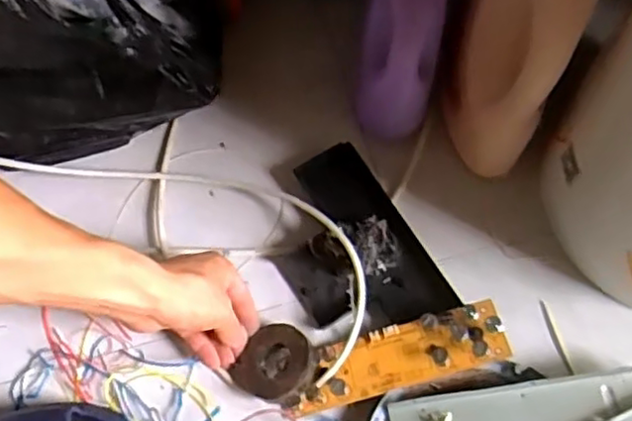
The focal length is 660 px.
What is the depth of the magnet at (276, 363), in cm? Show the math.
Edge pixels: (297, 328), (253, 396)
Physical size ≈ 7.3 cm
Size in the image = sqrt((297 - 253)^2 + (396 - 328)^2) = 81 px
Depth = focal length * physical size / size in the image = 660 * 7.3 / 81 = 59.5 cm
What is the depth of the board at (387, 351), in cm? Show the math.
Edge pixels: (290, 408), (510, 349)
Physical size ≈ 20.2 cm
Size in the image = sqrt((510 - 290)^2 + (408 - 349)^2) = 228 px
Depth = focal length * physical size / size in the image = 660 * 20.2 / 228 = 58.5 cm
